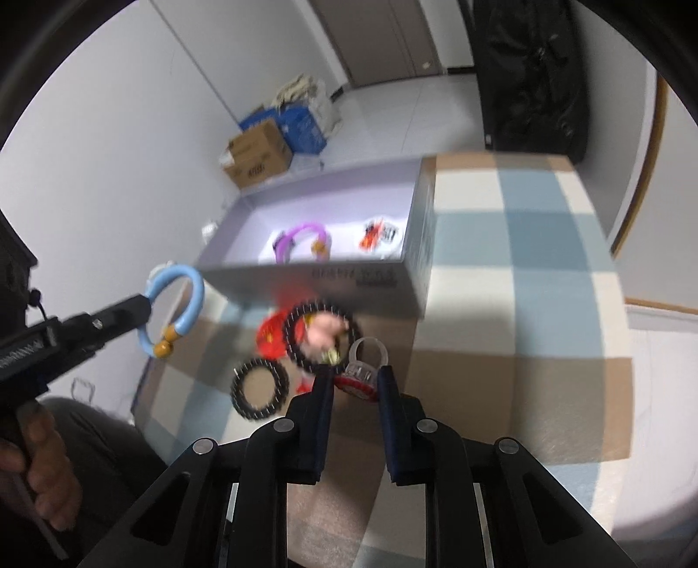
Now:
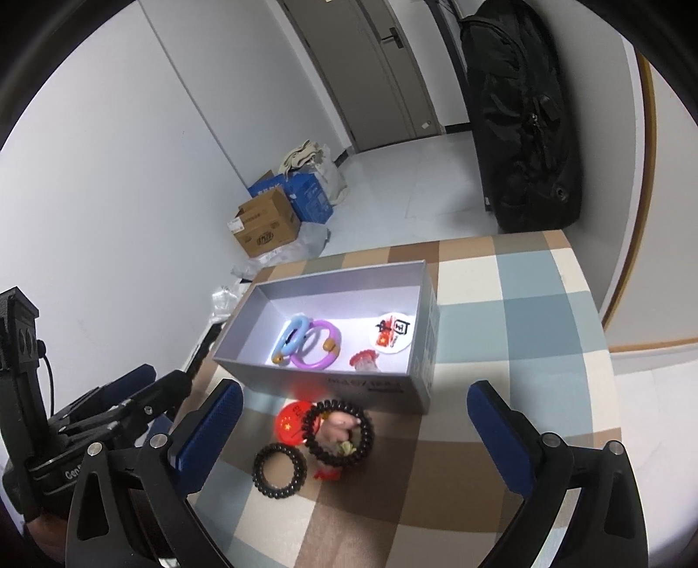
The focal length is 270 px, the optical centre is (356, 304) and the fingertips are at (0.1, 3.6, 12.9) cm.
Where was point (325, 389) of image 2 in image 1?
[310, 290]
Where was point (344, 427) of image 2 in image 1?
[330, 332]
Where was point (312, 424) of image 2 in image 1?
[294, 328]
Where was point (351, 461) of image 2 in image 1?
[337, 372]
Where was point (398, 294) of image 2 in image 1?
[391, 197]
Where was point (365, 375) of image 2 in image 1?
[354, 263]
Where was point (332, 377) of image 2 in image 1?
[316, 269]
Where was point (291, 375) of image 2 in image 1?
[273, 274]
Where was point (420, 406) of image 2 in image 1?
[416, 306]
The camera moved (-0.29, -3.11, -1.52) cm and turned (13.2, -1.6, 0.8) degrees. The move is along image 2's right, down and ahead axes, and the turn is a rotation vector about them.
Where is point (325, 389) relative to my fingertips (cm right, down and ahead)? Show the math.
In image 1: (310, 290)
Lens distortion: too large to triangulate
Estimated depth ~ 18.5 cm
Right of the camera ~ -2.2 cm
Down from the camera ~ 6.1 cm
Offset = (right, down, depth) - fingertips = (-2.2, 6.1, 18.5) - (0.1, 3.6, 12.9) = (-2.3, 2.5, 5.6) cm
Between the fingers? no
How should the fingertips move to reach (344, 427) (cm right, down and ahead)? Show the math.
In image 1: (330, 332)
Lens distortion: too large to triangulate
Estimated depth ~ 17.5 cm
Right of the camera ~ -0.8 cm
Down from the camera ~ 8.7 cm
Offset = (right, down, depth) - fingertips = (-0.8, 8.7, 17.5) - (0.1, 3.6, 12.9) = (-0.9, 5.1, 4.6) cm
Between the fingers? no
